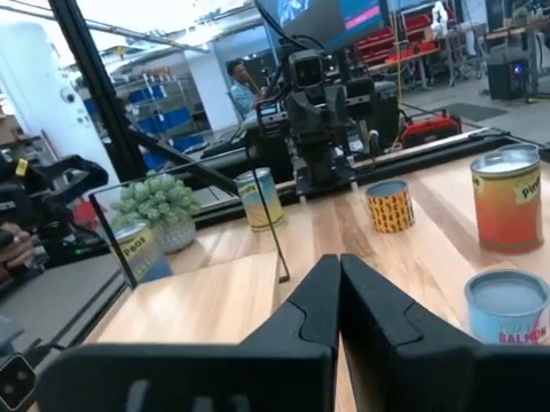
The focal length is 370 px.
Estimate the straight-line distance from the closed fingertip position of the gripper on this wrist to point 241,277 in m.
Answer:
0.344

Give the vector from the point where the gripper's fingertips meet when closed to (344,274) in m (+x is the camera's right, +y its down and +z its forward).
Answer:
(-0.003, -0.003, -0.019)

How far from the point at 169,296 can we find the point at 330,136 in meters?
0.423

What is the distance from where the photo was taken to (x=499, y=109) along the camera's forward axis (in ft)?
14.289

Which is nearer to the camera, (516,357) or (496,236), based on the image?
(516,357)

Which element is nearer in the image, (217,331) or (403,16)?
(217,331)

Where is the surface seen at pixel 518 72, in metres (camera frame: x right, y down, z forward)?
(3.076, -1.688, 4.442)

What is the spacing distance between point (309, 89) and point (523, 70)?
16.929ft

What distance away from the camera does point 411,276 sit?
414 millimetres

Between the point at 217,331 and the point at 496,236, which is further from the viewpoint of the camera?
the point at 496,236

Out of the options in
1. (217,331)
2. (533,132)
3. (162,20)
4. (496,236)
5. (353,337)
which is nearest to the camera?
(353,337)

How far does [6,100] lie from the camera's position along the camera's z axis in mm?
3719

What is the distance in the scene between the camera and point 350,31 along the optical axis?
3.137ft

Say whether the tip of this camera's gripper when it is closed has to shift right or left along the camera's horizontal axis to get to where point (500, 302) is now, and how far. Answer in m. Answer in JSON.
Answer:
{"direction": "right", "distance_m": 0.170}

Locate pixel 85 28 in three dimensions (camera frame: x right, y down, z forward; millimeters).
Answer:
(-341, -323, 701)

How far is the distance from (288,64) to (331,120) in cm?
13.4

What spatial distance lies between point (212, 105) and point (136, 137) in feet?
14.414

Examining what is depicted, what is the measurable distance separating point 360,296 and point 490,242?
40.5 cm

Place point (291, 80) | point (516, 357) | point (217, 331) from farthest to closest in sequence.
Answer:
point (291, 80), point (217, 331), point (516, 357)

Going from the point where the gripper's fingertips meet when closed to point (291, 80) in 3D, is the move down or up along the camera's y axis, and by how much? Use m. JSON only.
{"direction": "up", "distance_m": 0.226}

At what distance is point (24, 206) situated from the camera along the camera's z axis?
2.504 feet

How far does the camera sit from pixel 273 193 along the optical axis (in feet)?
2.228

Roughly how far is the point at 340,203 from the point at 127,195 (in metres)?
0.383

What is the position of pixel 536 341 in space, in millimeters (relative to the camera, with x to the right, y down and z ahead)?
(205, 106, 272)

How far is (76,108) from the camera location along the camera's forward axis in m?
3.762

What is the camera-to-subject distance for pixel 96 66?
71.0 centimetres

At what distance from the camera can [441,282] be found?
385 millimetres
